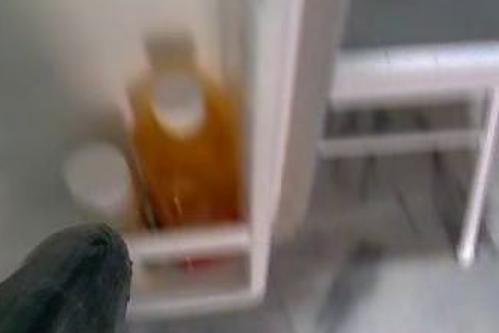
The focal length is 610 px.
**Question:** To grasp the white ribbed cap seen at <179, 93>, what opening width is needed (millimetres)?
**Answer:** 29

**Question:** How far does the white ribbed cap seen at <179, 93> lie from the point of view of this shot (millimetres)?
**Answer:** 331

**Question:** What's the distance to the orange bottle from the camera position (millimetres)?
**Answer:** 340

